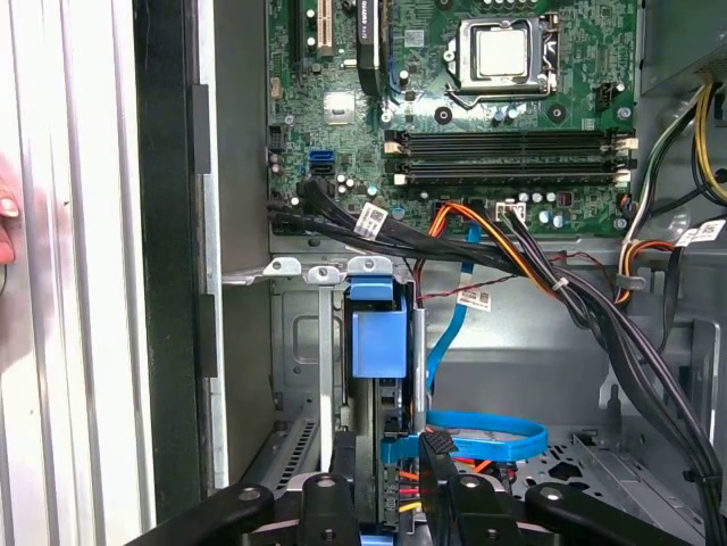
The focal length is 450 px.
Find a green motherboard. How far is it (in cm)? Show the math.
Pixel: (319, 107)
Endpoints: (268, 118), (633, 118)
Size in pixels = 633 − 268 = 365 px
Actual size ≈ 24.6 cm
Depth = focal length × actual size ÷ size in pixels = 450 × 24.6 ÷ 365 = 30.3 cm
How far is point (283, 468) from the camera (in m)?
0.26
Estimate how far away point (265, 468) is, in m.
0.27
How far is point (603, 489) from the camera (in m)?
0.26
